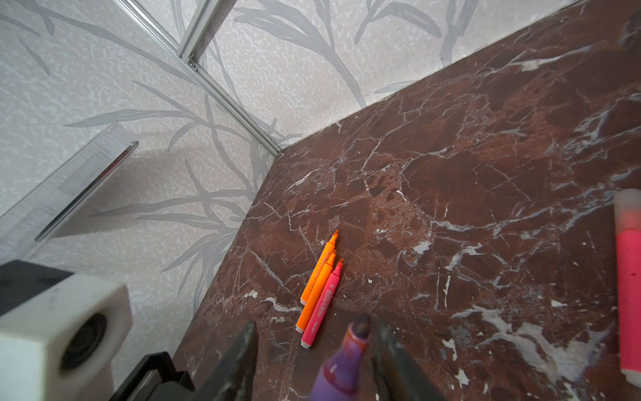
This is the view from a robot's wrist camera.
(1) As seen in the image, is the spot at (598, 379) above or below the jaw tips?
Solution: Below
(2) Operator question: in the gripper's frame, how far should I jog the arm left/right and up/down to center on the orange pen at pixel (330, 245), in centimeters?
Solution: 3.4 centimetres right, 14.0 centimetres down
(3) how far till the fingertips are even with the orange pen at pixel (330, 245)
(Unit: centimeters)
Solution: Approximately 24.0 centimetres
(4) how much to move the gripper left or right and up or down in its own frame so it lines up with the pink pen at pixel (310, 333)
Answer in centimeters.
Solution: 0.1 centimetres right, 19.8 centimetres down
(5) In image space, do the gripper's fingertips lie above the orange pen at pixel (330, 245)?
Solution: No
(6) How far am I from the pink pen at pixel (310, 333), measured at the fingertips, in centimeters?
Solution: Approximately 24.0 centimetres
